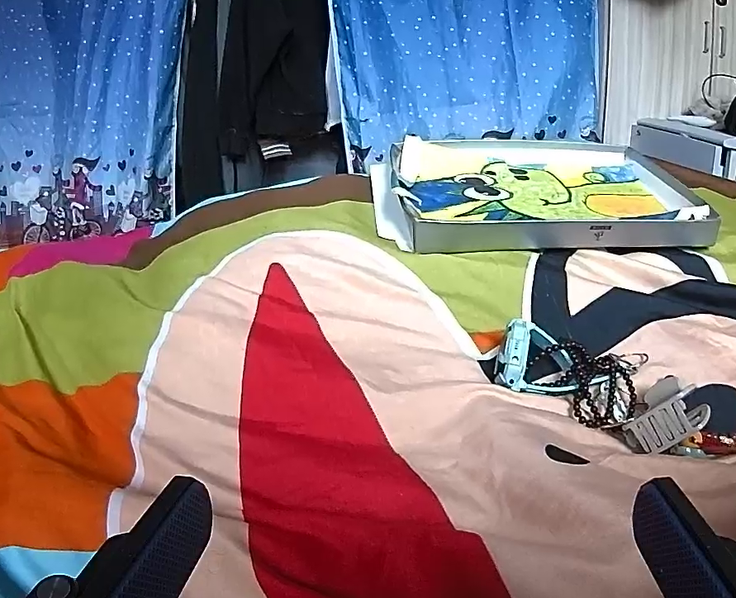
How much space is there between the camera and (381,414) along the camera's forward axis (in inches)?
14.20

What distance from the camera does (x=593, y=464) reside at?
0.276 meters

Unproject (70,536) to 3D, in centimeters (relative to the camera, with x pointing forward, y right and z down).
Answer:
(22.5, -17.1, 12.7)

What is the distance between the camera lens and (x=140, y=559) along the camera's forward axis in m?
0.077

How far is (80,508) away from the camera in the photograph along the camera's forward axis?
0.790ft

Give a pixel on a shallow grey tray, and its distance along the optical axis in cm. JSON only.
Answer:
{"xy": [564, 234], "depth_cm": 45.9}

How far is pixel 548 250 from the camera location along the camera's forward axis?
476 mm

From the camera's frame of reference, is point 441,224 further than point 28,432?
Yes

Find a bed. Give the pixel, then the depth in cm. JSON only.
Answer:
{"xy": [1, 406], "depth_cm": 32.8}

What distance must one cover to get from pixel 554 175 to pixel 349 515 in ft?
1.723

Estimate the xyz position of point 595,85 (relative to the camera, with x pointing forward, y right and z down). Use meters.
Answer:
(1.116, 0.561, -0.556)

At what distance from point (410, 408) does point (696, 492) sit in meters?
0.208

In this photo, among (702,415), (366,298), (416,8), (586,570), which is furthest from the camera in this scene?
(416,8)

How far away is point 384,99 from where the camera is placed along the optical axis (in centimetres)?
114.2

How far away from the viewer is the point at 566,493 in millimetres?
252

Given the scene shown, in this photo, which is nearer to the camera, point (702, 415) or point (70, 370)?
point (702, 415)

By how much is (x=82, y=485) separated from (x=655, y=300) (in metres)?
0.491

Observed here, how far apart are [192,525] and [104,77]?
129.6 centimetres

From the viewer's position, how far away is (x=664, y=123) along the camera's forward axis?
1.110 m
